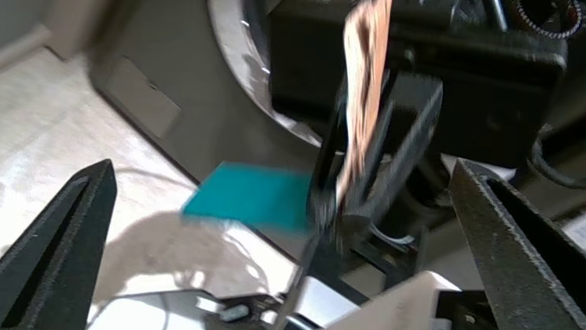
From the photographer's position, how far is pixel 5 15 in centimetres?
83.2

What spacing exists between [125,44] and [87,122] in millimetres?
231

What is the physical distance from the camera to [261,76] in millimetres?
864

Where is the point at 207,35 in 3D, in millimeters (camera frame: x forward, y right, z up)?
(852, -146, 216)

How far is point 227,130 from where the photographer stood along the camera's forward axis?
3.124ft

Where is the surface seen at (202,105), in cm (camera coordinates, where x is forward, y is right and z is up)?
(93.8, -17.1, 11.0)

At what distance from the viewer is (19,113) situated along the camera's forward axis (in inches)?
38.56

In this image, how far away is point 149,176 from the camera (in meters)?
1.018

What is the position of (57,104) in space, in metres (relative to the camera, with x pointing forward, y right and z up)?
(1.048, -0.506, 0.131)

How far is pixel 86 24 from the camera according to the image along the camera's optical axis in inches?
37.27

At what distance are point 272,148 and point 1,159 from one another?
0.511 m

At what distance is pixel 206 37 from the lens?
0.857m

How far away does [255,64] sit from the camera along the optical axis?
0.861 meters

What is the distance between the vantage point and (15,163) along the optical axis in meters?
0.919
